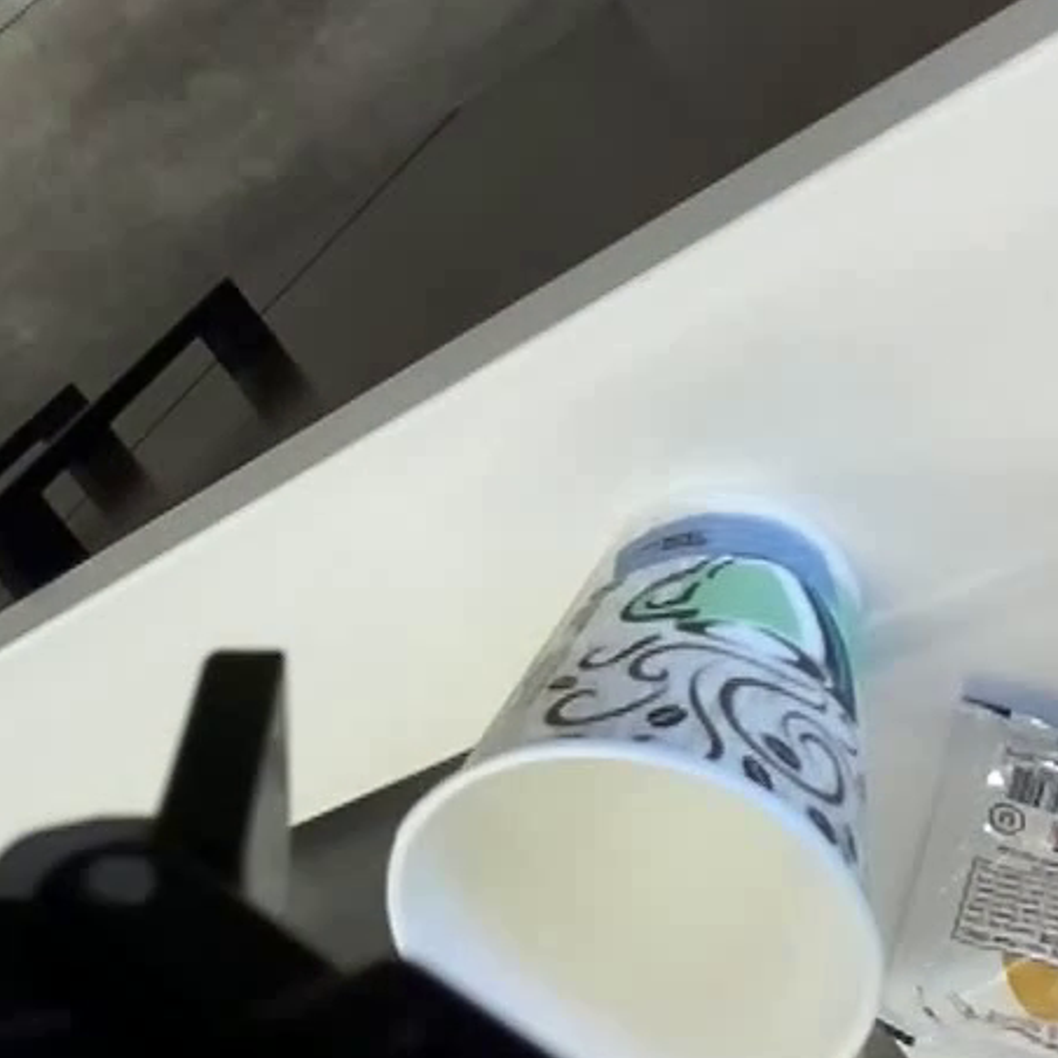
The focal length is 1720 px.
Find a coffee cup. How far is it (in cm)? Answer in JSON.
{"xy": [689, 799], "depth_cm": 29.4}
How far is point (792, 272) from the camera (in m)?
0.345
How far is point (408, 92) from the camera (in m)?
1.231
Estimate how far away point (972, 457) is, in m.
0.353
